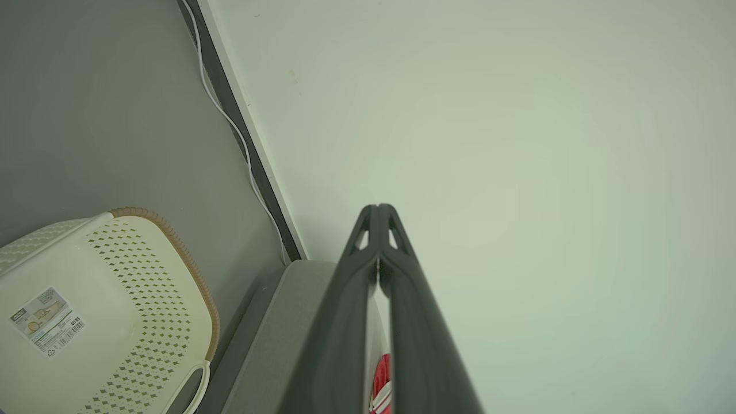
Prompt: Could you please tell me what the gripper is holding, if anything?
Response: Nothing; it's empty.

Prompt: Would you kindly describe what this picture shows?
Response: A dark gripper points toward a pale, plain surface, with a cream perforated basket at the lower left, a white cable running along a dark strip, and a bit of something red near the bottom.

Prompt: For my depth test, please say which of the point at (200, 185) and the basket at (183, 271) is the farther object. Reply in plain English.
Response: Comparing the point at (200, 185) with the basket at (183, 271), the object at greater depth is the point at (200, 185).

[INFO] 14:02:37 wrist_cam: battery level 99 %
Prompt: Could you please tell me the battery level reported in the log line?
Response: 99 %

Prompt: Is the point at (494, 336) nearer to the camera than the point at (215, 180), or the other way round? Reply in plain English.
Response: Of the point at (215, 180) and the point at (494, 336), the shallower in depth is the point at (215, 180).

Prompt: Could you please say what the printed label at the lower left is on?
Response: The label is on the cream perforated basket.

